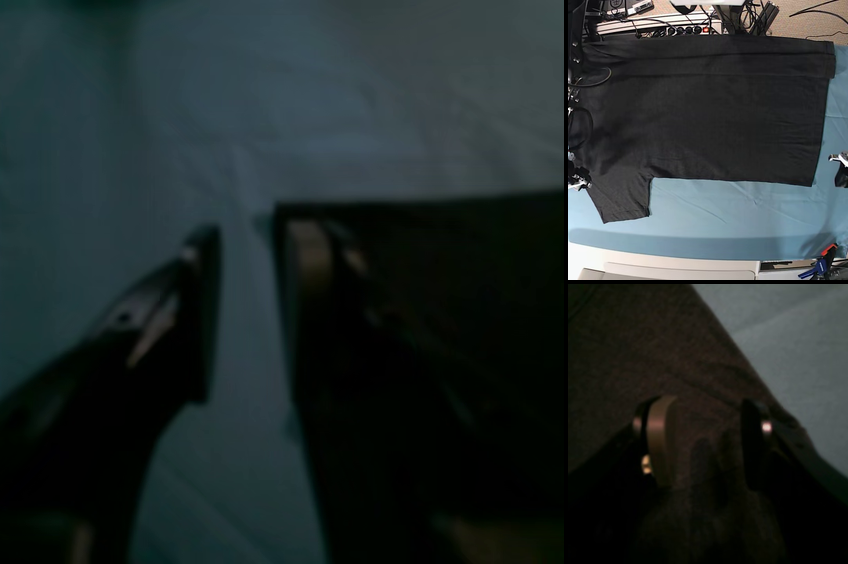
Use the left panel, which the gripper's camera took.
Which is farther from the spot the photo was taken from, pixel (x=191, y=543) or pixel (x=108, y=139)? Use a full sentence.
For pixel (x=191, y=543) versus pixel (x=108, y=139), the deeper object is pixel (x=108, y=139).
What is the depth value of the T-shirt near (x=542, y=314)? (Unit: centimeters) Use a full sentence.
From the viewpoint of this photo, the T-shirt near (x=542, y=314) is 25.4 cm away.
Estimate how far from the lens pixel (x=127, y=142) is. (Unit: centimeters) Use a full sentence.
The distance from the camera to pixel (x=127, y=142) is 26.7 cm.
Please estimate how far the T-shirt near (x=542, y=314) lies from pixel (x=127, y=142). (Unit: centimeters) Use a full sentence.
The straight-line distance between the T-shirt near (x=542, y=314) and pixel (x=127, y=142) is 27.3 cm.
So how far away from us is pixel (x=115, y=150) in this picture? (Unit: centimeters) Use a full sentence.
From the viewpoint of this photo, pixel (x=115, y=150) is 26.4 cm away.
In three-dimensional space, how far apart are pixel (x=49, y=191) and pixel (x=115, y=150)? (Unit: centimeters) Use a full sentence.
The real-world distance between pixel (x=49, y=191) and pixel (x=115, y=150) is approximately 4.7 cm.
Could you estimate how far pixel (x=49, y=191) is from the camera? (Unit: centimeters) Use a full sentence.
Pixel (x=49, y=191) is at a depth of 25.2 cm.
